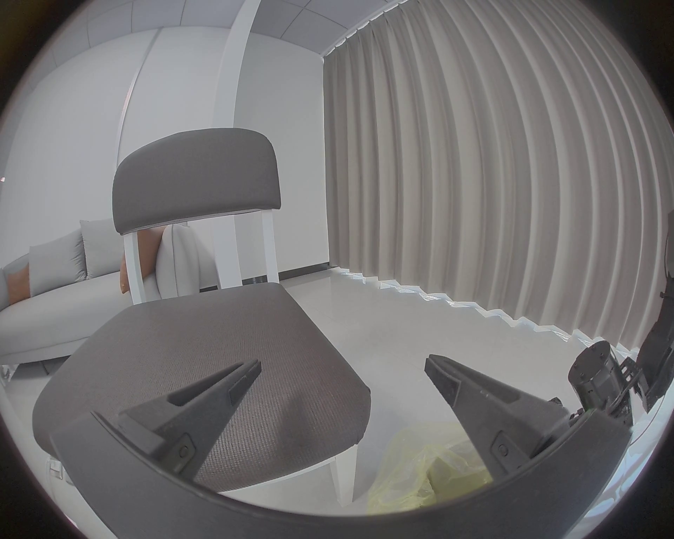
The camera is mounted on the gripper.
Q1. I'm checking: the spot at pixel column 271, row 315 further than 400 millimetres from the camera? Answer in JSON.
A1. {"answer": false}

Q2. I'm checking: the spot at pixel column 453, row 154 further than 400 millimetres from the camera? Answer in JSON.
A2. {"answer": true}

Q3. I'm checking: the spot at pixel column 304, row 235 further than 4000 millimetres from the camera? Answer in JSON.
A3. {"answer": false}

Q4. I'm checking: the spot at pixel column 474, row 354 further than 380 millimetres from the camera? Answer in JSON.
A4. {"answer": true}

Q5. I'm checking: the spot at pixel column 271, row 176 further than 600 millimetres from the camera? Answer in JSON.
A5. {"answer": false}

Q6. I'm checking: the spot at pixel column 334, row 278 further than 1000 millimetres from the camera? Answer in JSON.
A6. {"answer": true}

